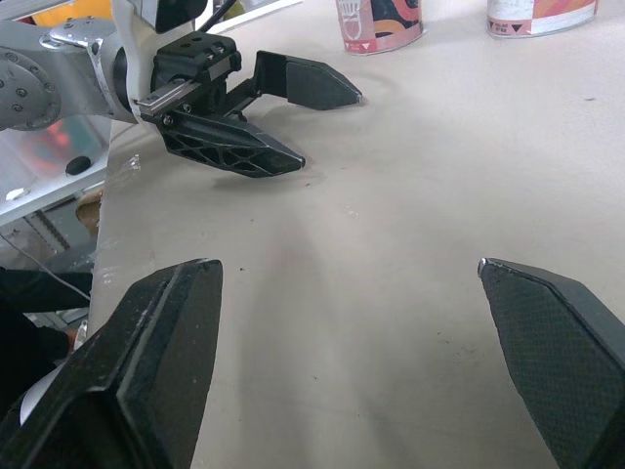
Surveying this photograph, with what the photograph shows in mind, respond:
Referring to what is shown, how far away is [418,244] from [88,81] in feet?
0.734

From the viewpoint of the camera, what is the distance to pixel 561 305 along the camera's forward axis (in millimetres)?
69

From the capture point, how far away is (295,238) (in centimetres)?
15.4

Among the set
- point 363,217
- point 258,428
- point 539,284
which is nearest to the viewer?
point 539,284

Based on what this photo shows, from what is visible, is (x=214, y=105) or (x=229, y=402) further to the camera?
(x=214, y=105)

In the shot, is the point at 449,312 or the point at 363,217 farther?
the point at 363,217

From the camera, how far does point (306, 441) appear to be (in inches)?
3.77

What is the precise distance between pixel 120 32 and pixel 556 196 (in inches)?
8.38

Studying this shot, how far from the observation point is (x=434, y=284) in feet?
0.391

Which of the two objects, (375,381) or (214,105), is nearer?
(375,381)

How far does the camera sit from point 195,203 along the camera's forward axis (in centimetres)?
19.7

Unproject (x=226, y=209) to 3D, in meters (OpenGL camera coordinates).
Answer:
(-0.042, 0.012, -0.185)

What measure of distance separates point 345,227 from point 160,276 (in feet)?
0.286

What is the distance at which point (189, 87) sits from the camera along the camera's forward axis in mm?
197

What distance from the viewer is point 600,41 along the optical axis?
22.2 cm

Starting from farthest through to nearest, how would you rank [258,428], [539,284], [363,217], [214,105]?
[214,105] > [363,217] > [258,428] > [539,284]

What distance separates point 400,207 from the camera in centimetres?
15.3

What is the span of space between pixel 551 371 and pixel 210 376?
0.070 metres

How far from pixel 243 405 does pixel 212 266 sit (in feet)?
0.142

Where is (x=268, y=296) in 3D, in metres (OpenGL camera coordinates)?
(-0.016, -0.022, -0.134)

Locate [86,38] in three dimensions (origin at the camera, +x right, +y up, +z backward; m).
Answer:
(-0.131, 0.113, -0.217)

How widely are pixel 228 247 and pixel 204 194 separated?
0.052 metres

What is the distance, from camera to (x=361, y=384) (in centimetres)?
10.3
